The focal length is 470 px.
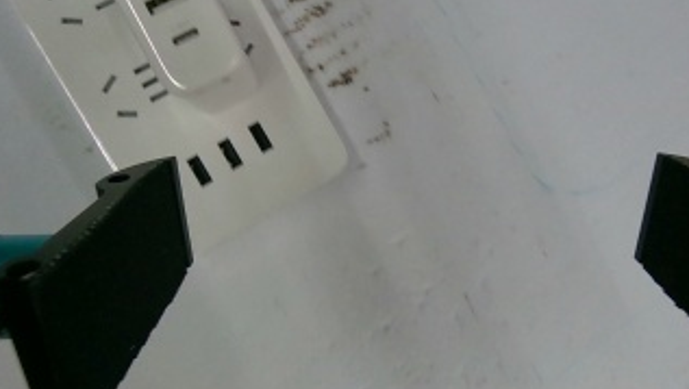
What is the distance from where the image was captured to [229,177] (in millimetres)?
195

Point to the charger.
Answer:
(181,29)

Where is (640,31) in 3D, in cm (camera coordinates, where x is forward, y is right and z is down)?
(25.1, 16.5, -9.1)

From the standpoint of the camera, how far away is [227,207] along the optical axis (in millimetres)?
195

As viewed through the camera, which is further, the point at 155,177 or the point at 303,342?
the point at 303,342

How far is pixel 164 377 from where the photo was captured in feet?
0.725

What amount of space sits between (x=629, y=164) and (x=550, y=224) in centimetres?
5.8

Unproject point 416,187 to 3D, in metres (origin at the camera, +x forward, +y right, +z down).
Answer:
(0.235, 0.036, -0.003)

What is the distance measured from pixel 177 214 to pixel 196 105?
0.361 ft

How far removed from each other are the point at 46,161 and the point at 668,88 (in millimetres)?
319

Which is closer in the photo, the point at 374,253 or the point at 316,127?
the point at 316,127

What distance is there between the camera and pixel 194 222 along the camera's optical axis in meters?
0.194

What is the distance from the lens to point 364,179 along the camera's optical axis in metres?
0.232

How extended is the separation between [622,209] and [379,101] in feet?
0.480

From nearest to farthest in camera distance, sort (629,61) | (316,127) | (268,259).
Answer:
(316,127) < (268,259) < (629,61)

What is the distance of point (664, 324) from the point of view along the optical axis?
0.255 m

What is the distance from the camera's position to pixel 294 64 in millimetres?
198

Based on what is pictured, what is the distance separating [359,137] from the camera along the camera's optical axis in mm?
231
